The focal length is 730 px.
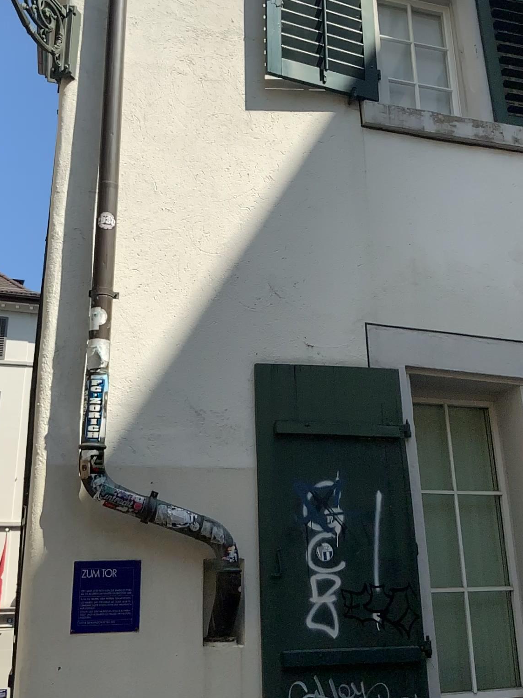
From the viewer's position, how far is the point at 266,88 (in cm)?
412

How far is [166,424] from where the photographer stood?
3426mm

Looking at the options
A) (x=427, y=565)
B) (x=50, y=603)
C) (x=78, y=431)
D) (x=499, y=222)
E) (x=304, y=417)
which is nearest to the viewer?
(x=50, y=603)

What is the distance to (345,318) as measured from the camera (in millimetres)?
3860

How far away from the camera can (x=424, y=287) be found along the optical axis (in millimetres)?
4048

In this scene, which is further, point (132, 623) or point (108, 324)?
point (108, 324)

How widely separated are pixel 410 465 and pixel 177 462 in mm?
1245

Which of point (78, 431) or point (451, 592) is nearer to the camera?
point (78, 431)

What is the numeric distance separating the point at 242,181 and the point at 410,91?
55.5 inches

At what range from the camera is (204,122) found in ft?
12.9

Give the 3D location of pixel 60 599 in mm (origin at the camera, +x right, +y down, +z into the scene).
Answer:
(-827, 1030, 3067)

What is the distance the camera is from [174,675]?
3119mm

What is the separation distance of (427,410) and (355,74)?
6.71 ft

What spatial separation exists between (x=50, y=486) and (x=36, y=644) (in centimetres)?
62

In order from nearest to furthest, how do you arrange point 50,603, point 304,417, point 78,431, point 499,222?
point 50,603
point 78,431
point 304,417
point 499,222

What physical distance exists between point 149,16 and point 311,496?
2756mm

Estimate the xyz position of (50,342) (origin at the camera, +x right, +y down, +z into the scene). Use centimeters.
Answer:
(-97, -3, 336)

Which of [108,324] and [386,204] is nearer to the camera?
[108,324]

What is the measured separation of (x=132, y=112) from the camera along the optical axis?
12.6 feet

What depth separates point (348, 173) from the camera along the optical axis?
412 cm

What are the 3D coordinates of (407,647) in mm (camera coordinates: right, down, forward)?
(670, 1371, 3455)

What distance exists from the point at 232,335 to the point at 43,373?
0.92m

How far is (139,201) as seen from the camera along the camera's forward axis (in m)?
3.69
